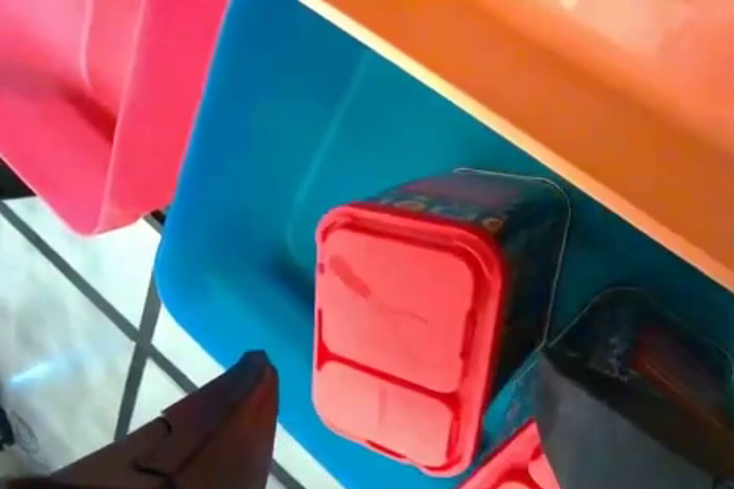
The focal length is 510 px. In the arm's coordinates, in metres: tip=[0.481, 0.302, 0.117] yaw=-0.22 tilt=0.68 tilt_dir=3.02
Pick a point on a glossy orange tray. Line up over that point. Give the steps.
Glossy orange tray: at (678, 101)
Spot straight below the gripper: (427, 358)
Offset right in the image ≈ 0.026 m
Offset up in the image ≈ 0.053 m
Image right, in the arm's axes = (cos(yaw), sin(yaw)) = (cos(-0.22), sin(-0.22)) = (0.976, -0.218)
Image up, in the arm's axes = (-sin(yaw), cos(yaw)) = (0.218, 0.976)
Move = offset right × image right + offset up × image up = 0.026 × (0.976, -0.218) + 0.053 × (0.218, 0.976) = (0.037, 0.046) m
New position = tip + move = (0.481, 0.302) + (0.037, 0.046) = (0.518, 0.348) m
Distance to move = √(0.037² + 0.046²) = 0.059 m
Already lined up (within 0.02 m)? 0.059 ≥ 0.02, so no
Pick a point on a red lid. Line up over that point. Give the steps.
Red lid: at (409, 266)
Spot straight below the gripper: (427, 358)
Offset right in the image ≈ -0.007 m
Offset up in the image ≈ 0.021 m
Image right, in the arm's axes = (cos(yaw), sin(yaw)) = (cos(-0.22), sin(-0.22)) = (0.976, -0.218)
Image up, in the arm's axes = (-sin(yaw), cos(yaw)) = (0.218, 0.976)
Move = offset right × image right + offset up × image up = -0.007 × (0.976, -0.218) + 0.021 × (0.218, 0.976) = (-0.002, 0.022) m
New position = tip + move = (0.481, 0.302) + (-0.002, 0.022) = (0.479, 0.324) m
Distance to move = √((-0.002)² + 0.022²) = 0.022 m
Already lined up (within 0.02 m)? 0.022 ≥ 0.02, so no
